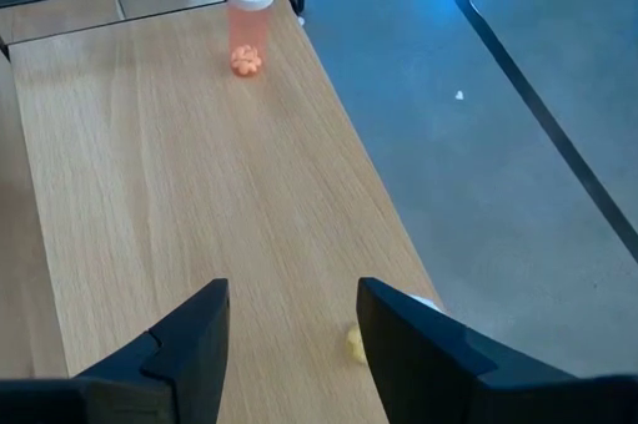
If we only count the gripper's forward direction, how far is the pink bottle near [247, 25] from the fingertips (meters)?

Estimated 0.170m.

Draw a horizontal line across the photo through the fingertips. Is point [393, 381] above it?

No.

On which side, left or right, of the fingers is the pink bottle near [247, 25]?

From what I can see, left.

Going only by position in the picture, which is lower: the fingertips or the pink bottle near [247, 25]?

The fingertips are lower in the picture.

